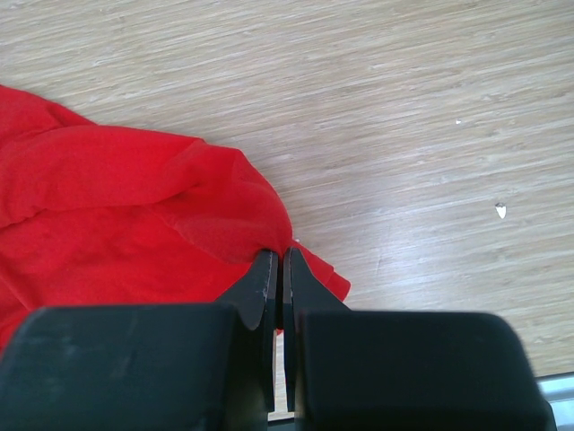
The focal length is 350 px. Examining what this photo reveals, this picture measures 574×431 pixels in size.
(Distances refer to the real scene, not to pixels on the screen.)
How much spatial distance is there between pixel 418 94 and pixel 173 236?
263mm

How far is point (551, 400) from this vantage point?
0.30 metres

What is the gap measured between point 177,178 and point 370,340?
0.919 feet

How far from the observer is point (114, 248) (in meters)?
0.33

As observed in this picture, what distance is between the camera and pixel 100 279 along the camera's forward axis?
32.6cm

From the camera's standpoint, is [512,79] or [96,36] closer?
[512,79]

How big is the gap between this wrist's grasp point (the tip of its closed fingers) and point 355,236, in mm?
188

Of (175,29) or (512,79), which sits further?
(175,29)

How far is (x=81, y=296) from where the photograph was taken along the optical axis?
0.33 meters

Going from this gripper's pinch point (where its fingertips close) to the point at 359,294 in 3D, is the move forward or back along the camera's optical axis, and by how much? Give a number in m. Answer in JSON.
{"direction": "forward", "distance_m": 0.174}

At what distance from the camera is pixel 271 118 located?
1.104 feet

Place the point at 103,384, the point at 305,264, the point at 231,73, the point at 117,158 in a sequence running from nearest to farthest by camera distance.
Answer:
the point at 103,384 → the point at 305,264 → the point at 117,158 → the point at 231,73

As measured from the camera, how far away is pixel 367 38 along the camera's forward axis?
333 mm

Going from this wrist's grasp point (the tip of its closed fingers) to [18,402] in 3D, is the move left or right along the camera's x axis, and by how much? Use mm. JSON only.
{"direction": "left", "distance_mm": 20}

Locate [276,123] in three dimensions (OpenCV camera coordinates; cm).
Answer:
(-1.1, -8.7, 33.6)

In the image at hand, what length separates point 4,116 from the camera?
33.3cm

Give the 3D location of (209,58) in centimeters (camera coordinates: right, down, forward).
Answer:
(-7.8, -15.3, 34.3)

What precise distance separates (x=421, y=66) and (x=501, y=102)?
0.266 feet

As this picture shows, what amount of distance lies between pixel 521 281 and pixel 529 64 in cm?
20.0

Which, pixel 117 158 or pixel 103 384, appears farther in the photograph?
pixel 117 158

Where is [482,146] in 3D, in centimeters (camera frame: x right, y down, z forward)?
(17.9, -6.3, 32.1)

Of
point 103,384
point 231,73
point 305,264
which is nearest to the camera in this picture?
point 103,384

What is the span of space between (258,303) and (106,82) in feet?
1.16

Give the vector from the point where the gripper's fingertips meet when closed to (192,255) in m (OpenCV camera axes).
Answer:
(-0.085, 0.019, 0.171)

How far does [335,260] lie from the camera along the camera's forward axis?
0.33 m

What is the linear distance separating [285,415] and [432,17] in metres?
0.40

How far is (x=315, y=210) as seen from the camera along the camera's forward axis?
0.33 metres
